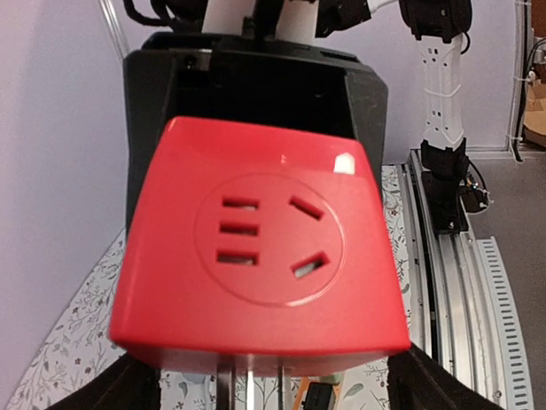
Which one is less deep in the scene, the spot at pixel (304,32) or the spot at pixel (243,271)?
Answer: Between the spot at pixel (304,32) and the spot at pixel (243,271), the one more in the foreground is the spot at pixel (243,271).
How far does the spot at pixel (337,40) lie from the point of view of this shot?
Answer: The spot at pixel (337,40) lies at roughly 617 mm from the camera.
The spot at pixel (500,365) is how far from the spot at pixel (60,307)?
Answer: The straight-line distance between the spot at pixel (60,307) and the spot at pixel (500,365) is 837 mm.
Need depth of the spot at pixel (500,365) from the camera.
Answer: Measured from the camera, the spot at pixel (500,365) is 282 mm away.
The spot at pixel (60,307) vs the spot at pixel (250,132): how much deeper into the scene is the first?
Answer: The range offset of the spot at pixel (60,307) beyond the spot at pixel (250,132) is 479 mm.
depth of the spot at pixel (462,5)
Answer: Relative to the camera, the spot at pixel (462,5) sits at a depth of 282 mm.
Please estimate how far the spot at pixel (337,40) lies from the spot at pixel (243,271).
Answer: A straight line from the spot at pixel (337,40) to the spot at pixel (243,271) would be 702 mm long.
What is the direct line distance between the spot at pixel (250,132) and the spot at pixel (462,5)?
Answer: Going straight from the spot at pixel (250,132) to the spot at pixel (462,5) covers 406 mm.
